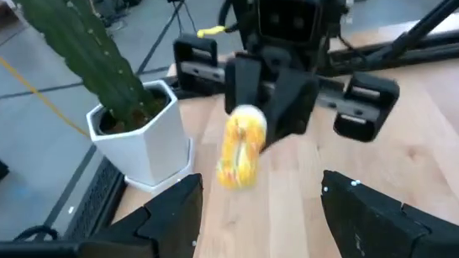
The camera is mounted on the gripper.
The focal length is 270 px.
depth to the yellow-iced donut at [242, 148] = 16.2 cm
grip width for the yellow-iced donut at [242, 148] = 2.3 cm
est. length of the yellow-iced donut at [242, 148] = 5.5 cm
